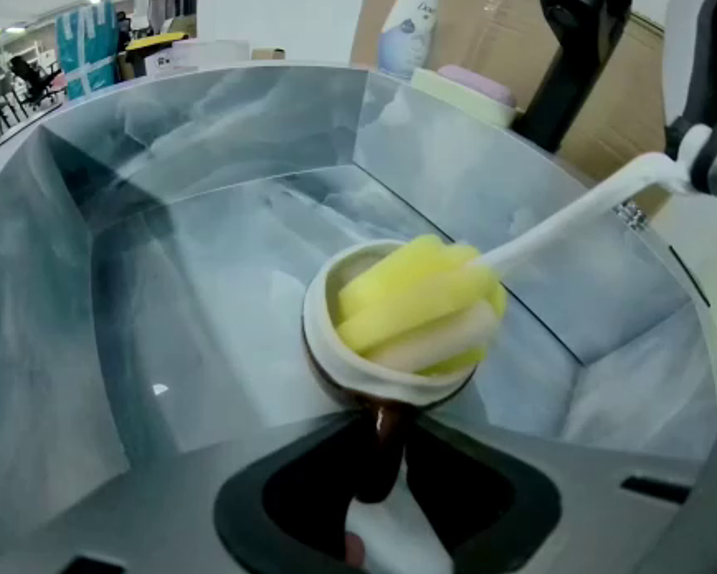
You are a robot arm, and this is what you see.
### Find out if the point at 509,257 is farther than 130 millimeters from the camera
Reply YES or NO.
NO

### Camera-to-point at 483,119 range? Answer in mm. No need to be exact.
189

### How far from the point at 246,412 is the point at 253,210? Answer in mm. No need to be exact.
192

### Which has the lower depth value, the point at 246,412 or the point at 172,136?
point at 246,412

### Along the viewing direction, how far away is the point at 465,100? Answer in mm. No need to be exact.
196

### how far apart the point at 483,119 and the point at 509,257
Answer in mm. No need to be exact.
178

